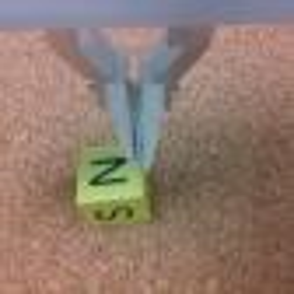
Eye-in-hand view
Operator: Tell me the width of the yellow block in the real world.
[A] 95 millimeters
[B] 59 millimeters
[C] 23 millimeters
[D] 37 millimeters
Robot: [D]
Operator: Estimate how far from the lens the yellow block is.
[A] 319 millimeters
[B] 189 millimeters
Robot: [B]
